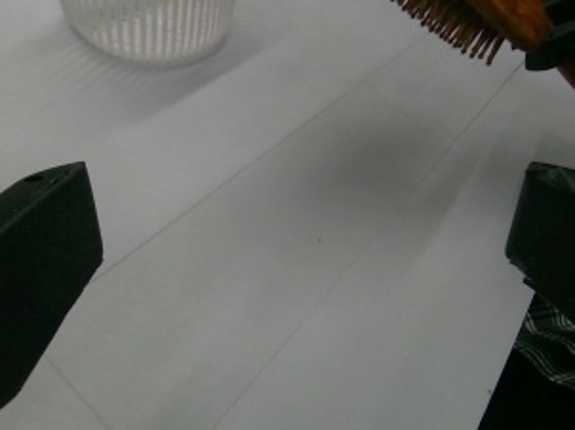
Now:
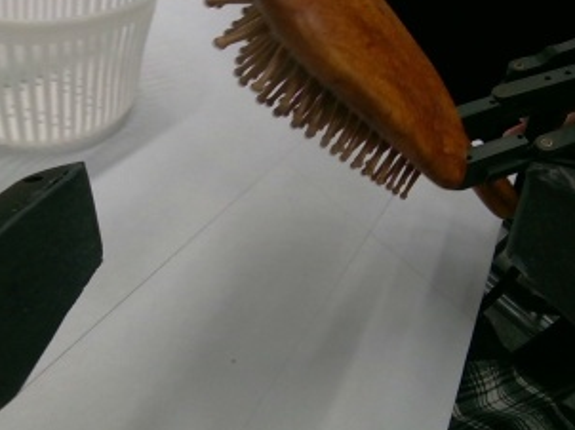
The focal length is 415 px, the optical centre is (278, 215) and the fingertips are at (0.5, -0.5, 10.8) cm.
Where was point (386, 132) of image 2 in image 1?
out of view
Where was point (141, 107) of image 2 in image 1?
[236, 32]
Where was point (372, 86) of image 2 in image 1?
out of view
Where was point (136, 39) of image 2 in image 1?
out of view
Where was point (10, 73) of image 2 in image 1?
[128, 3]
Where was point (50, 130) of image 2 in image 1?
[162, 49]
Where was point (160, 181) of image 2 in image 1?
[253, 94]
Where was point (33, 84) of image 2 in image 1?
[145, 12]
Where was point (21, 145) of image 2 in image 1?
[141, 59]
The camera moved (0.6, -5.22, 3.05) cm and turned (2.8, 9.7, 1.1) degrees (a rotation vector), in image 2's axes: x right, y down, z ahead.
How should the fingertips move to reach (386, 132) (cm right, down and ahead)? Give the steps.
Same point in image 1: out of view, so can't triangulate
Depth by eye ~ 14.7 cm
Right of the camera = (x - centre x) * depth / focal length = (386 - 278) * 14.7 / 415 = 3.8 cm
Down from the camera = (y - centre y) * depth / focal length = (132 - 215) * 14.7 / 415 = -2.9 cm
From the fingertips = (right, down, depth) - fingertips = (3.8, -2.9, 14.7) - (0.5, -0.5, 10.8) = (3.3, -2.4, 3.9) cm
If I closed now, would that point be between the fingertips? no
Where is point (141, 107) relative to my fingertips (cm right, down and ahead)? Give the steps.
Same point in image 1: (236, 32)
Lens distortion: small
With the camera's turn undone = (236, 32) rotated by (-2.8, -9.7, -1.1) degrees = (161, 52)
Shift in y = 52 - 107 = -55 px
Pixels from centre = 52 - 215 = -163 px
Depth = (focal length * move down - pixels from centre * move ahead) / shift = (415 * (-5.22) - (-163) * 3.05) / (-55) = (-2166.3 - (-497.15)) / (-55) = -1669.15 / (-55) = 30.3 cm
Right of the camera = (x - centre x) * depth / focal length = (141 - 278) * 30.3 / 415 = -10.0 cm
Down from the camera = (y - centre y) * depth / focal length = (107 - 215) * 30.3 / 415 = -7.9 cm
From the fingertips = (right, down, depth) - fingertips = (-10.0, -7.9, 30.3) - (0.5, -0.5, 10.8) = (-10.5, -7.4, 19.5) cm
If I closed now, would that point be between the fingertips? no
